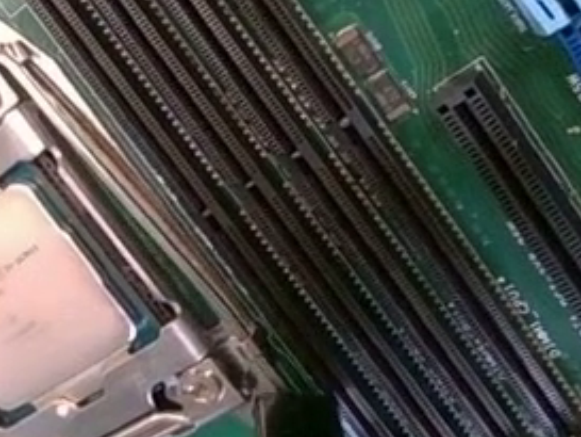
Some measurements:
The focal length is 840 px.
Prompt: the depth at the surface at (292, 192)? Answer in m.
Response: Its depth is about 0.149 metres.

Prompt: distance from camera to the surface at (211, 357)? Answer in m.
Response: It's 0.163 metres away.

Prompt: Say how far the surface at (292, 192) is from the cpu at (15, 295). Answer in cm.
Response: roughly 6.0 centimetres

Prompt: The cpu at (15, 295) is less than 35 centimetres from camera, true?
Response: yes

